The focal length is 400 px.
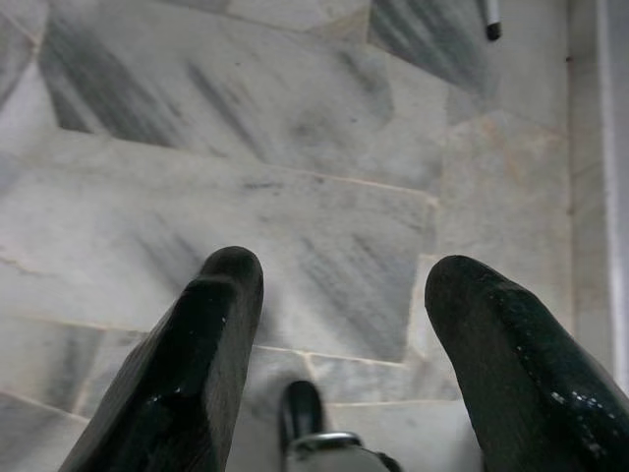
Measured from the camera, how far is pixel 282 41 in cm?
83.0

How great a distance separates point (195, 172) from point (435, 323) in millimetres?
664

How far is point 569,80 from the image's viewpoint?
90.7cm

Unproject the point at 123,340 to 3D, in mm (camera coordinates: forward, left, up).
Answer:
(607, 299, -162)

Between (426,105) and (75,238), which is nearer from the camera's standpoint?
(75,238)

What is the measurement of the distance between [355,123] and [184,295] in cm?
76.1

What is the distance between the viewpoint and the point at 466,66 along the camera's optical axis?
873 mm

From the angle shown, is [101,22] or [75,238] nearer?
[75,238]

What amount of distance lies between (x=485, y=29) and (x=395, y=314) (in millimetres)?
689

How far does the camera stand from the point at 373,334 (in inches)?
26.56

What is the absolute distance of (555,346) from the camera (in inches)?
2.41

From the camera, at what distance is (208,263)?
90 millimetres

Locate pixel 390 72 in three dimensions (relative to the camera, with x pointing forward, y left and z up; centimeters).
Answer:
(84.2, -15.1, 34.2)

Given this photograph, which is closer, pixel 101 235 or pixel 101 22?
pixel 101 235

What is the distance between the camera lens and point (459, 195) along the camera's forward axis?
78.4cm

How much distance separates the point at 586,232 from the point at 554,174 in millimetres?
139

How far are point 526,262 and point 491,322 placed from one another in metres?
0.801

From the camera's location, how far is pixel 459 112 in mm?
839

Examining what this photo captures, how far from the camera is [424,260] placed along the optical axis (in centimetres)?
72.9

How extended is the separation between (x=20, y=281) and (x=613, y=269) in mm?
991

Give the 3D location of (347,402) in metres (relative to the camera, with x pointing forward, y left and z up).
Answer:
(0.638, -0.045, -0.269)
